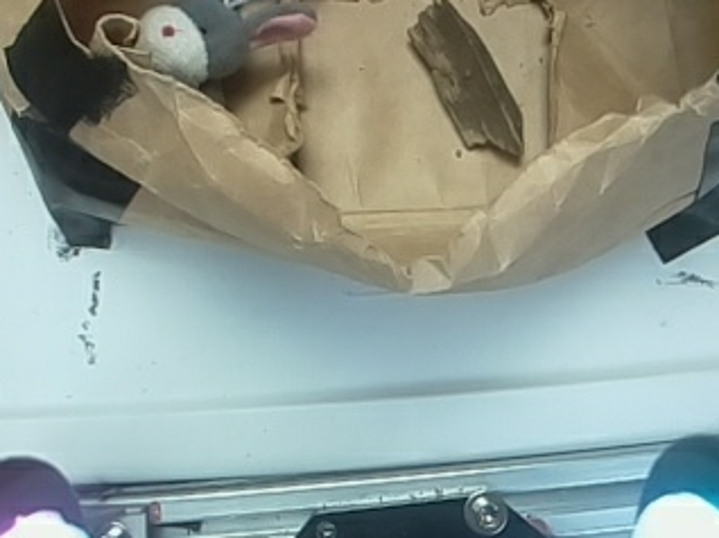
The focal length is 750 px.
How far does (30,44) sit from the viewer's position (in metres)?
0.170

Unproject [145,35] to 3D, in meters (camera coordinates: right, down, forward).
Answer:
(-0.072, -0.078, 0.245)

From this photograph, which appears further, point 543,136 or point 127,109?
point 543,136

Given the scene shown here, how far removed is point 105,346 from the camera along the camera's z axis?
0.286m

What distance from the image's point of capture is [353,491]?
11.10 inches

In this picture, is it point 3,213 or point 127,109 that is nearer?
point 127,109

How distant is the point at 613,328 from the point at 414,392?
80 millimetres

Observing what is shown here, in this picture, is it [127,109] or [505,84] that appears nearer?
[127,109]

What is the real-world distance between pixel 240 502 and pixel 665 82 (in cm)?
22.7

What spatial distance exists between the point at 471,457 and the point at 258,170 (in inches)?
6.34

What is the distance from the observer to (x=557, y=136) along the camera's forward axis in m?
0.287

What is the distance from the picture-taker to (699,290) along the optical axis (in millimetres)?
290

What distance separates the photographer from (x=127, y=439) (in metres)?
0.284

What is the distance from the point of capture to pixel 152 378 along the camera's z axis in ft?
0.937

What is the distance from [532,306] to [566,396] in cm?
3.6

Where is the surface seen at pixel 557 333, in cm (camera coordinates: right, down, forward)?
(7.6, 2.5, 28.8)

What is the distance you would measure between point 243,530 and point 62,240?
130 millimetres

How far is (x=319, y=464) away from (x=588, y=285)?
0.405 ft

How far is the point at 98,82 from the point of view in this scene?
0.568 feet

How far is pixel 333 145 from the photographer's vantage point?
28.9 cm

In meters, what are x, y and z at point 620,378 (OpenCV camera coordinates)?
(0.100, 0.042, 0.288)
